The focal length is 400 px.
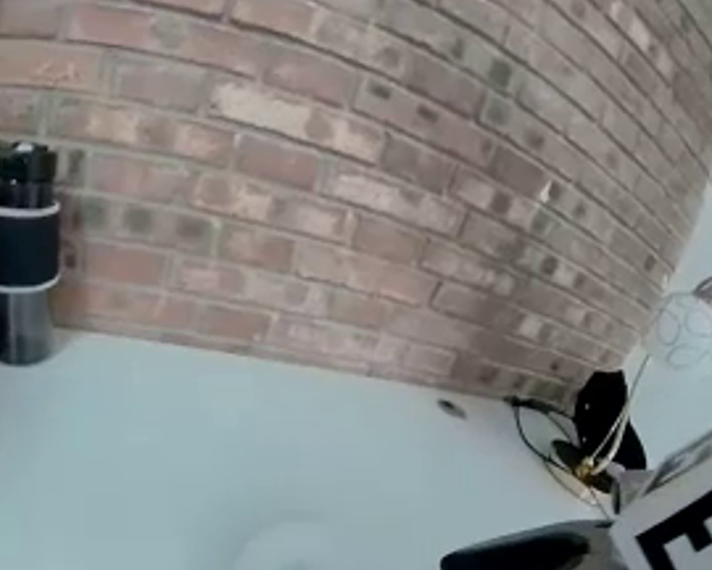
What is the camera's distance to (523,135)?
0.649 metres

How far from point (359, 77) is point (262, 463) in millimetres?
491

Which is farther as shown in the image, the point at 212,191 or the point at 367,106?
the point at 367,106

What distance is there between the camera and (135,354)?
0.481m

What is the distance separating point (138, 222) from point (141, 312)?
0.421ft

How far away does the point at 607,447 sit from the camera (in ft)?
2.001

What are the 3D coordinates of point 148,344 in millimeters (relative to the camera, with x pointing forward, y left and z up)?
(519, 295, -75)

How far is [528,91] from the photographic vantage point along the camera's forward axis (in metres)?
0.625

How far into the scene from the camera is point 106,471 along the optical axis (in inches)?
11.02

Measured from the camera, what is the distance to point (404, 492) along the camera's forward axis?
43.0cm

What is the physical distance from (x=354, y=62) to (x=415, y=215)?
0.743ft

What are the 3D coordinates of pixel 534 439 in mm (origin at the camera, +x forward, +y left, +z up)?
(729, -354, -275)

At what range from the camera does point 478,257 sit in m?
0.695

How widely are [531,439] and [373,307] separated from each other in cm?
40.3

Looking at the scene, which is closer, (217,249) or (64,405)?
(64,405)

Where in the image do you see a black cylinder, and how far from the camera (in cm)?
(19, 249), 32.4 cm

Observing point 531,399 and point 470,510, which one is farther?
point 531,399

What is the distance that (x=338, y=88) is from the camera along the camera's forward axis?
525 mm
